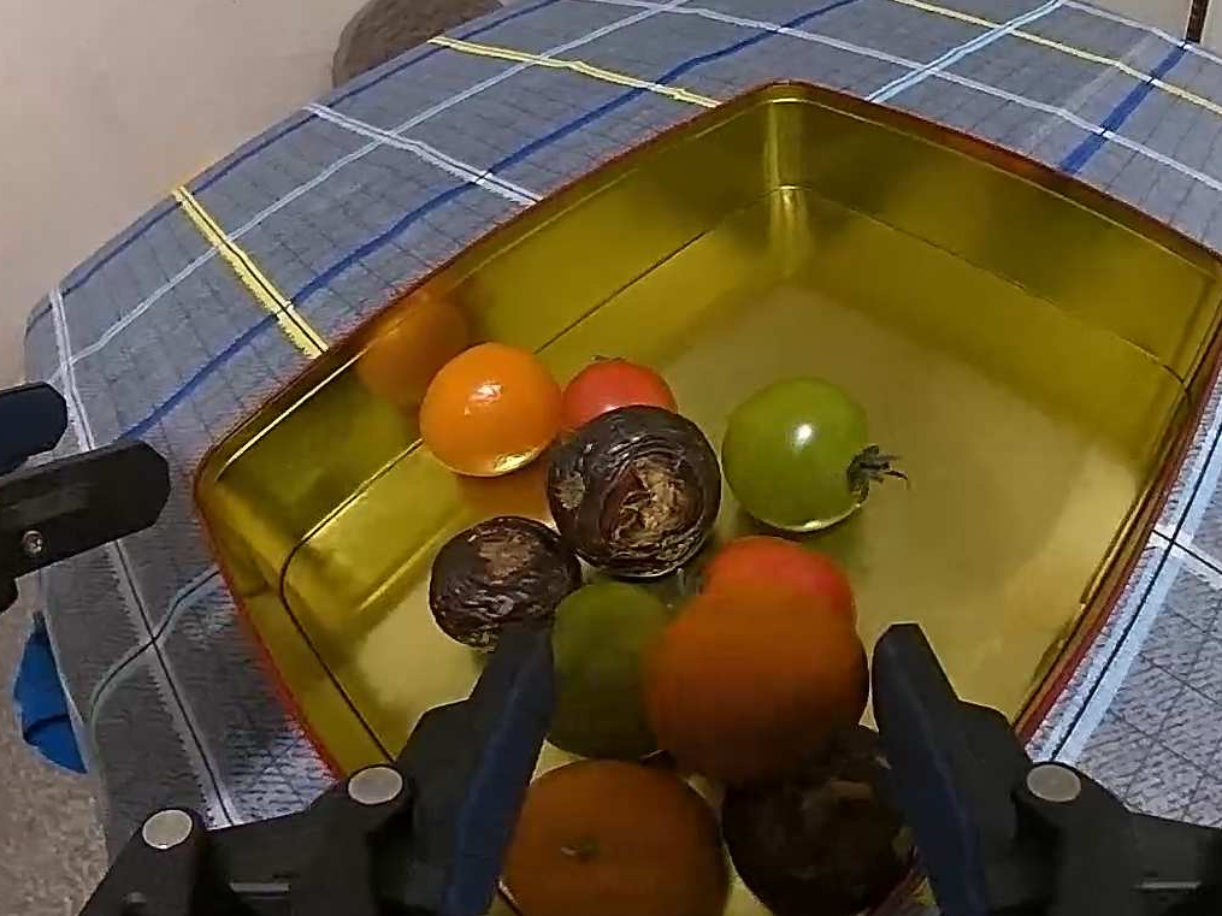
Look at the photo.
<question>In a horizontally mirrored copy of this shot, the small orange seen at <490, 407> sits on which side of the green tomato seen at <796, 453>, left or right?</question>
<answer>right</answer>
<question>If someone meant to list the dark wrinkled fruit seen at <819, 844> and the small orange seen at <490, 407> from right to left but mistakenly went left to right, which would they name first, the dark wrinkled fruit seen at <819, 844> or the small orange seen at <490, 407>?</question>
<answer>the small orange</answer>
<question>Suppose a radar at the camera lens pinged once. Would the echo off the green tomato seen at <796, 453> arrive after the echo off the dark wrinkled fruit seen at <819, 844>?</question>
<answer>yes</answer>
<question>Does the dark wrinkled fruit seen at <819, 844> fall short of being as close to the camera as the small orange seen at <490, 407>?</question>
<answer>no</answer>
